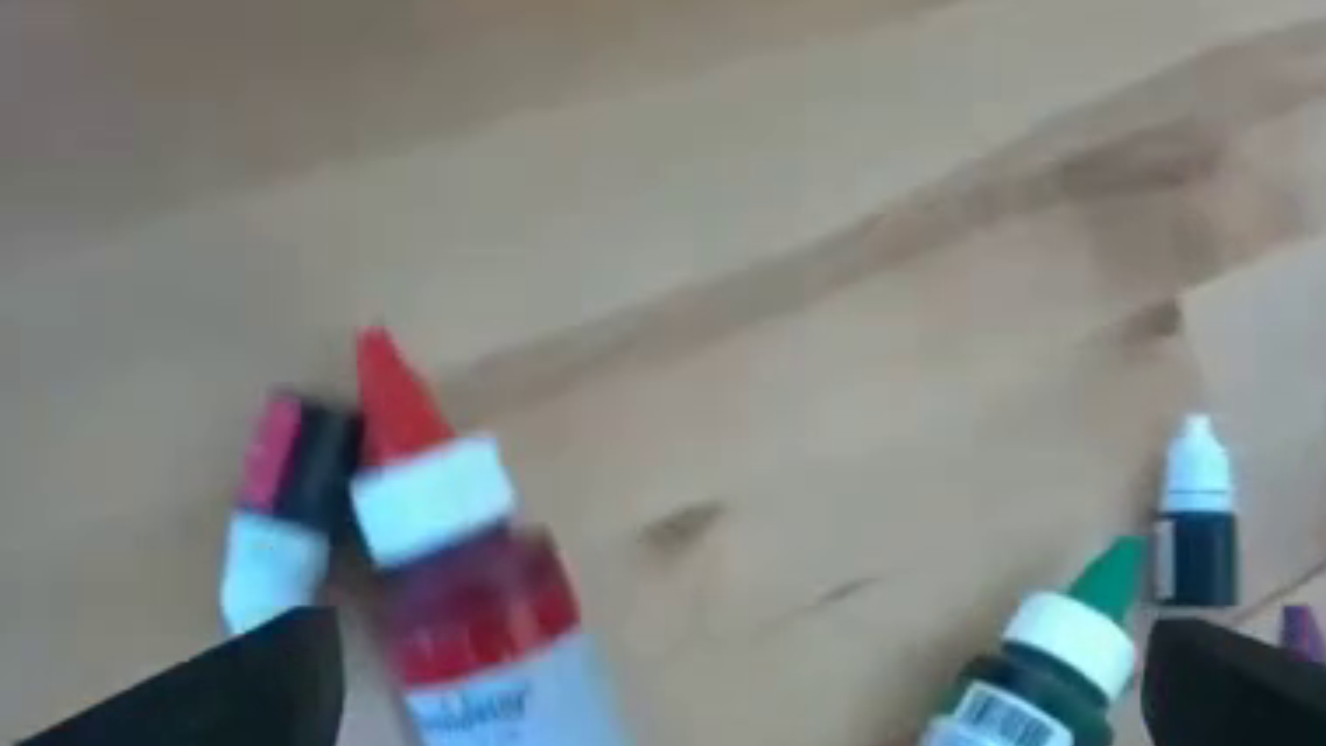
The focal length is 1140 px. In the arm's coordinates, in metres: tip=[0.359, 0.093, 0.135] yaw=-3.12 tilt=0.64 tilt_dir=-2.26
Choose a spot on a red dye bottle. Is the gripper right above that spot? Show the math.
Red dye bottle: at (502, 674)
Where the gripper would land: (474, 634)
Offset right in the image ≈ 0.004 m
Offset up in the image ≈ -0.007 m
Image right, in the arm's axes = (cos(yaw), sin(yaw)) = (cos(-3.12), sin(-3.12)) = (-1.000, -0.022)
Image up, in the arm's axes = (-sin(yaw), cos(yaw)) = (0.022, -1.000)
Move = offset right × image right + offset up × image up = 0.004 × (-1.000, -0.022) + (-0.007) × (0.022, -1.000) = (-0.004, 0.007) m
Target = tip + move = (0.359, 0.093) + (-0.004, 0.007) = (0.355, 0.100) m
Distance to move = √((-0.004)² + 0.007²) = 0.008 m
Lined up (within 0.02 m)? 0.008 < 0.02, so yes
